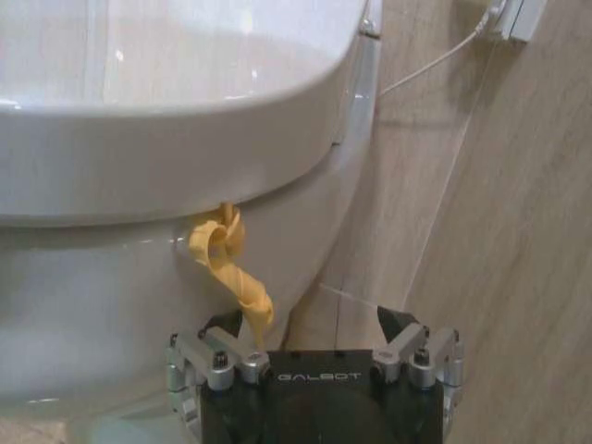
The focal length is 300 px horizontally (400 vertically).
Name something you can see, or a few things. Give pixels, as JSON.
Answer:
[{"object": "yellow strap", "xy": [230, 268]}]

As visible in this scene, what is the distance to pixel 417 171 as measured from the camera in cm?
67.6

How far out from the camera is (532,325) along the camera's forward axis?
14.88 inches

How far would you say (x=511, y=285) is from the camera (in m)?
0.436

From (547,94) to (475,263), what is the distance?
0.228 metres

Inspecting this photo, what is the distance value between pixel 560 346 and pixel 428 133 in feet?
1.354

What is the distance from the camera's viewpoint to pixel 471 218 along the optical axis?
1.982 ft

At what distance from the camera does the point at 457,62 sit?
25.17 inches

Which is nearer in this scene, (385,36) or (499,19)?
(499,19)

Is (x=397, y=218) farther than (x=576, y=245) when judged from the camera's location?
Yes

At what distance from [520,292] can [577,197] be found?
11.5 centimetres

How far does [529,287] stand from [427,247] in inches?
12.98

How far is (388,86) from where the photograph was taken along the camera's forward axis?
0.690 metres

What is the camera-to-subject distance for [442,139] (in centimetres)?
65.6

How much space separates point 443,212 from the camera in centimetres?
70.2

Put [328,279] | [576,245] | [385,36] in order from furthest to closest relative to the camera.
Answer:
[328,279], [385,36], [576,245]

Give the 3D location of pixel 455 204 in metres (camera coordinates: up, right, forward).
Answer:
(0.038, 0.360, 0.688)

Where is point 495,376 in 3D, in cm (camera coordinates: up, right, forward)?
(-16.1, 28.0, 42.5)
